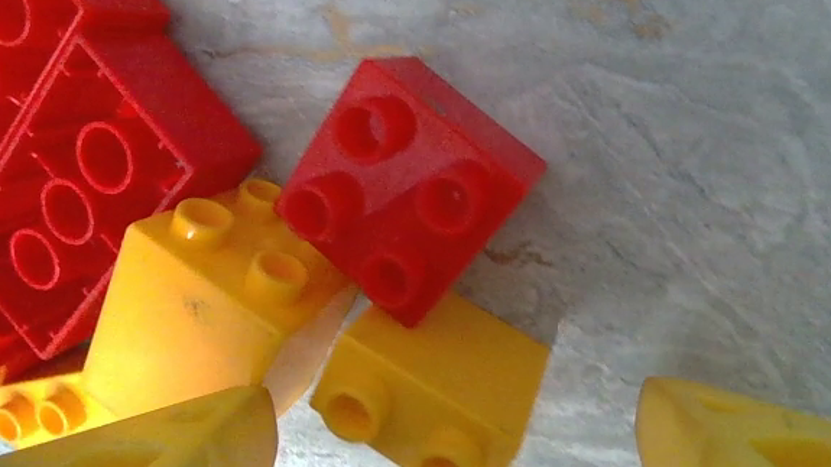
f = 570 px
From the camera's perspective, is 'to the right of the small red brick at pixel 412,188' a wrong description of where the big red brick at pixel 72,181 is?
yes
Suppose someone rolled the small red brick at pixel 412,188 directly at the big red brick at pixel 72,181. Would it head toward the left or right of the photo?
left
Reading the photo as a north-up map, which of the big red brick at pixel 72,181 or the yellow brick at pixel 434,405 would you reach first when walking in from its southern edge?
the yellow brick
In OpenGL-style texture coordinates with v = 0 at the bottom of the image, which has the greater v, the small red brick at pixel 412,188 or the yellow brick at pixel 434,405?
the small red brick
